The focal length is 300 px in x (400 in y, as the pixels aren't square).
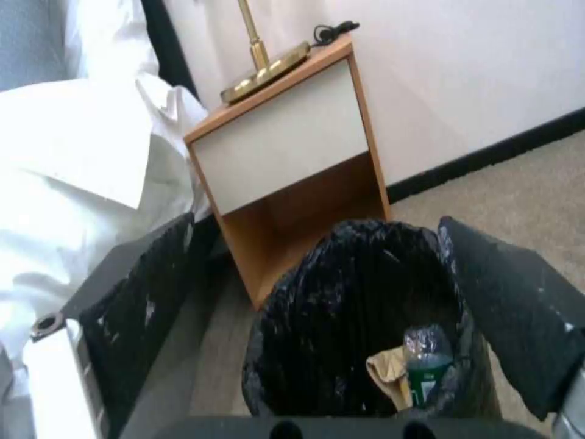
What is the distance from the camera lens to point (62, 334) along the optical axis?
0.222ft

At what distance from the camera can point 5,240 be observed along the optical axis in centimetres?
31.8

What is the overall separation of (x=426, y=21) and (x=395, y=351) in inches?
26.20

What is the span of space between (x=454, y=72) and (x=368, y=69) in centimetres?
23.1

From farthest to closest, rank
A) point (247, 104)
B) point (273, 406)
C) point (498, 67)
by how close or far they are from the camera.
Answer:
point (498, 67)
point (247, 104)
point (273, 406)

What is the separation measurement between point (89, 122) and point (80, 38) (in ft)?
1.466

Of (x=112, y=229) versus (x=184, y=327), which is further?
(x=184, y=327)

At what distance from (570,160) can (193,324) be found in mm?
1055

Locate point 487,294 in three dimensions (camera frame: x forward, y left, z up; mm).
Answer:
(96, -63, -18)

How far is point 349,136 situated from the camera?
23.25 inches

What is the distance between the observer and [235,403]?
65.5 cm

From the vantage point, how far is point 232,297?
0.963m

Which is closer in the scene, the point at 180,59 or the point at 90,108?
the point at 90,108

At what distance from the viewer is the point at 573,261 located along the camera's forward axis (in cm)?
55.0

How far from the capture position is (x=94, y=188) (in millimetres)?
398

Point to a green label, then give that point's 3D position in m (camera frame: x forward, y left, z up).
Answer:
(427,363), at (0.355, -0.161, -0.128)

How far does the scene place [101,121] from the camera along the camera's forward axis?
393mm

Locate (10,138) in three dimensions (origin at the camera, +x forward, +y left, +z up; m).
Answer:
(0.358, 0.348, 0.076)
